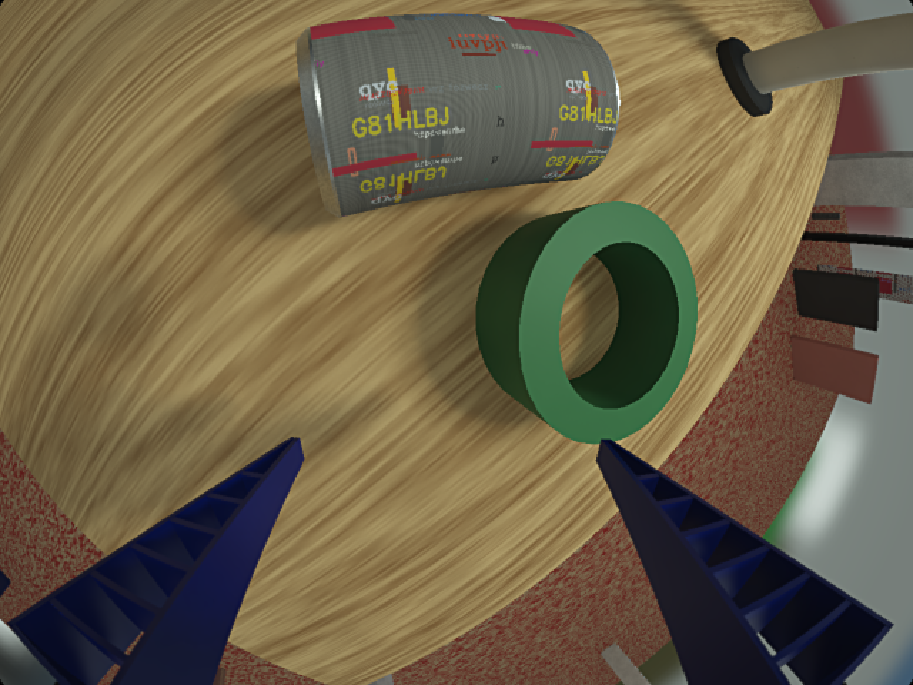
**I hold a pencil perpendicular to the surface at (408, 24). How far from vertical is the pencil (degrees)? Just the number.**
27

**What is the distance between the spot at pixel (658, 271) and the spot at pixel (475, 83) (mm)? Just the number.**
125

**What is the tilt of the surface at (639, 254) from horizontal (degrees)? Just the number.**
90

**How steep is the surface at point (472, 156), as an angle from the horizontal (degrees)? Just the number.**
54

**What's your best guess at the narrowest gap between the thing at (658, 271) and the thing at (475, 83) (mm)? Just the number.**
13

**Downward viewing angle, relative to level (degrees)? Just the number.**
70

